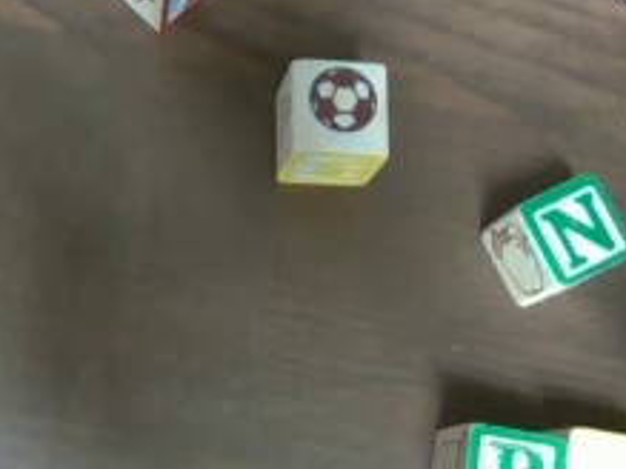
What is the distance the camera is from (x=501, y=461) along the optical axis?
27.2 cm

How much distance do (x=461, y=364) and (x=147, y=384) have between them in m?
0.10

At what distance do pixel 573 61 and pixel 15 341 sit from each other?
0.22m

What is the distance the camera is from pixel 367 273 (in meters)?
0.31

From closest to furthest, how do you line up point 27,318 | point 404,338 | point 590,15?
1. point 27,318
2. point 404,338
3. point 590,15

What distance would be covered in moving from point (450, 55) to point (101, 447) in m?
0.18

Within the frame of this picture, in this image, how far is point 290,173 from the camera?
305 millimetres

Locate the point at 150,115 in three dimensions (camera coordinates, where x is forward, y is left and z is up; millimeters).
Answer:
(310, 55, 39)

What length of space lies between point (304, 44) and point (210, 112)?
42 millimetres

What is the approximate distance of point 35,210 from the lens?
292 mm

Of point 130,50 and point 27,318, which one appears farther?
point 130,50

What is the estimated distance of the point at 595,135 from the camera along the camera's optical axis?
1.128 ft

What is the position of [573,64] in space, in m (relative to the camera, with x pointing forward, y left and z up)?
(0.349, -0.090, 0.059)

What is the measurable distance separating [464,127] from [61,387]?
163mm

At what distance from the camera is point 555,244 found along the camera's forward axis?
29.5cm

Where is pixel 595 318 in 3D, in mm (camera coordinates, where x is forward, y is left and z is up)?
(324, -93, -29)

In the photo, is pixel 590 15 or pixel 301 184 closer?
pixel 301 184

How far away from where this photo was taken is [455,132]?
13.08 inches

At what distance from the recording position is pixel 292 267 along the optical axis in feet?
1.00

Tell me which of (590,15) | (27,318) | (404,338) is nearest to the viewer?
(27,318)

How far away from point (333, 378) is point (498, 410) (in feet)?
0.18

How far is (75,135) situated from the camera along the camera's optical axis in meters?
0.30

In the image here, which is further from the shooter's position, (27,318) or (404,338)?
(404,338)
